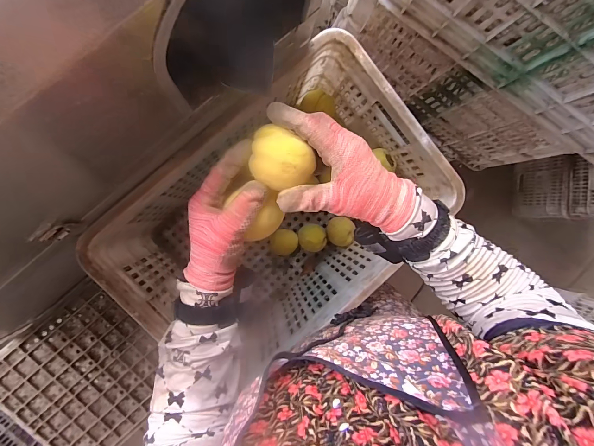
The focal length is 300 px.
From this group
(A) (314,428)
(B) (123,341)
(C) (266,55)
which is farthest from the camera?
(B) (123,341)

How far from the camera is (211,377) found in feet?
1.07

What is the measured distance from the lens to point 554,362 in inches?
8.18

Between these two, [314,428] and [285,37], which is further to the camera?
[285,37]

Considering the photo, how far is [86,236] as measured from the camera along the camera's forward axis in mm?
429

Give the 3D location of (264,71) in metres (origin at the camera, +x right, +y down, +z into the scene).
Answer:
(-0.041, -0.190, 0.379)

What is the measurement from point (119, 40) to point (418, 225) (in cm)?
29.2

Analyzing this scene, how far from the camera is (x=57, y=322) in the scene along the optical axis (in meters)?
0.71

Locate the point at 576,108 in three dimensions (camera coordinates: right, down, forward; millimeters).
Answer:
(445, -182, 480)

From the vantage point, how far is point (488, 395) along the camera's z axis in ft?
0.65

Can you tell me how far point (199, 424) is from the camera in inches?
12.52

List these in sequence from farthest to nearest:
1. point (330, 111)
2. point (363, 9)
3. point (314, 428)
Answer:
point (330, 111)
point (363, 9)
point (314, 428)

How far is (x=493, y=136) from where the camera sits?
664 mm

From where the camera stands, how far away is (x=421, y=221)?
309 mm

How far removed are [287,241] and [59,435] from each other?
72.0 centimetres

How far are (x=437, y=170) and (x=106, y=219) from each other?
1.734 ft

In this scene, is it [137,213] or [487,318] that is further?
[137,213]

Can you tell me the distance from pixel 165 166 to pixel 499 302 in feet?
1.49

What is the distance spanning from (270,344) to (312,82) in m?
0.53

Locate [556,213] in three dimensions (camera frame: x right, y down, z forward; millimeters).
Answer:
(1391, -51, 1617)

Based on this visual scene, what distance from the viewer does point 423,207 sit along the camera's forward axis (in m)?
0.31

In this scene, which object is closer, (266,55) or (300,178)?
(300,178)

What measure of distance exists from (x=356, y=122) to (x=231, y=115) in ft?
0.97
